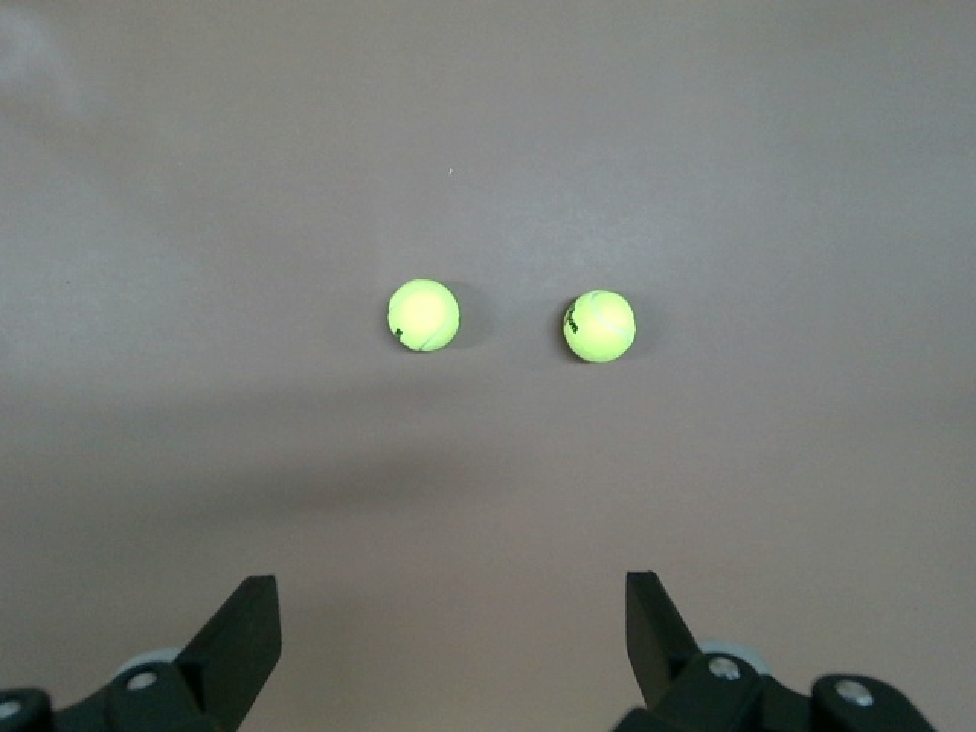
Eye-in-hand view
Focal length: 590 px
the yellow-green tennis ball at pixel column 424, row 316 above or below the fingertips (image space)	above
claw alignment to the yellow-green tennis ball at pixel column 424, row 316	left: 0.046 meters, up: 0.063 meters
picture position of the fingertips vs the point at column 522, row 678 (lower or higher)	higher
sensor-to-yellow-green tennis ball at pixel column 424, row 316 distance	0.532 meters
